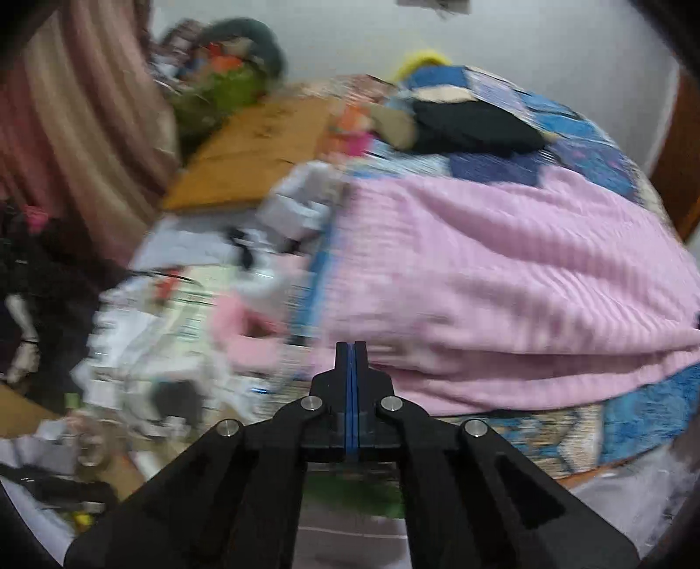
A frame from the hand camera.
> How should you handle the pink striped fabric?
Pinch it gently by an edge or corner and lift slowly so it doesn't bunch up or drag other things along.
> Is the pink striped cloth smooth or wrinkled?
Wrinkled, with loose folds
> In terms of distance from the camera, by what margin does the wooden board at (258, 148) exceed pixel (565, 366) in centimetres? Round it. Number only.
41
> From the wooden board at (258, 148), how far is pixel (299, 209) in centimetres? Round it. Number only.
28
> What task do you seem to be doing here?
Handling or folding cloth on a bed
> How far back from the lens is pixel (572, 382) in centimetres? Round it. Number only.
12
